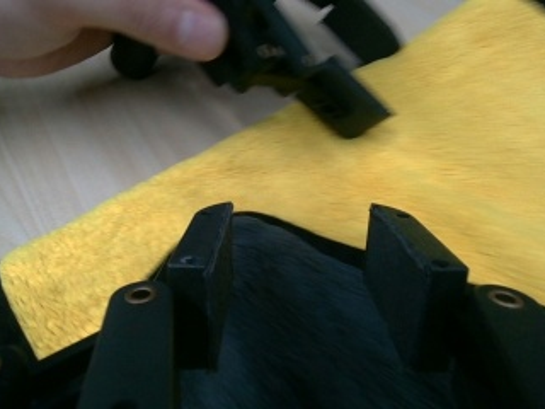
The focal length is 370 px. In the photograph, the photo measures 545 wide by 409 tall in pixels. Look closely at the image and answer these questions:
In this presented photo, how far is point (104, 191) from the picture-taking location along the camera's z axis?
172 mm

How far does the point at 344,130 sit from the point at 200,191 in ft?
0.230

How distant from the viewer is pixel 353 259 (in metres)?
0.119

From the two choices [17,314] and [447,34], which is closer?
[17,314]

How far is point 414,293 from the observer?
0.074 m

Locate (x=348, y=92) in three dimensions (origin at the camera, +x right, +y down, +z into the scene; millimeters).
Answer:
(31, -45, 151)

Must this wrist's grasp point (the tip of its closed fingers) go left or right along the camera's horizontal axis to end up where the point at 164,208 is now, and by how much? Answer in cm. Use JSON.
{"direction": "left", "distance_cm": 5.0}

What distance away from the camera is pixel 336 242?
0.126 metres

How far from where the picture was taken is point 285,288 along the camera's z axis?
112mm

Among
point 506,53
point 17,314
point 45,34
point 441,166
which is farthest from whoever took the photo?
point 506,53

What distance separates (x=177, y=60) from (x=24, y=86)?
0.094 metres

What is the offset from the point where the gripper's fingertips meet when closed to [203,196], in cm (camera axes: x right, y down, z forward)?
(-3.5, -1.2, 4.2)

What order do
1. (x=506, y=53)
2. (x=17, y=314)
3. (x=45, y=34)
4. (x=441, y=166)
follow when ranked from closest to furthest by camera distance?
(x=17, y=314) → (x=45, y=34) → (x=441, y=166) → (x=506, y=53)

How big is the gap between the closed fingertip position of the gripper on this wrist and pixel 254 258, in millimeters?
18

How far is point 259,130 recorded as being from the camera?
6.66 inches

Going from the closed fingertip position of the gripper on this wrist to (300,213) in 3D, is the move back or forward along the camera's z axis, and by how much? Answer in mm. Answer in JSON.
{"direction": "forward", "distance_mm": 38}

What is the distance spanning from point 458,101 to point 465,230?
7.4 centimetres

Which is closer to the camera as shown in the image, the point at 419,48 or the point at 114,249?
the point at 114,249

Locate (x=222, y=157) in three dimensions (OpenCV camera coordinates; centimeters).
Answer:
(-2.2, -2.1, 16.3)

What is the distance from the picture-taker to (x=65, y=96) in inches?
8.30

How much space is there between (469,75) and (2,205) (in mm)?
236

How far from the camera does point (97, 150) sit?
0.611 feet

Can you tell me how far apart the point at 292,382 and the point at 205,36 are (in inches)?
4.28

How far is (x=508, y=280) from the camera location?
0.420 feet

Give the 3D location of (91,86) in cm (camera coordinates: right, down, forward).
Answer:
(-10.7, -7.0, 21.5)

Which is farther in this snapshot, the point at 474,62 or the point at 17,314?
the point at 474,62

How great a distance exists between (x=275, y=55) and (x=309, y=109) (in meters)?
0.038
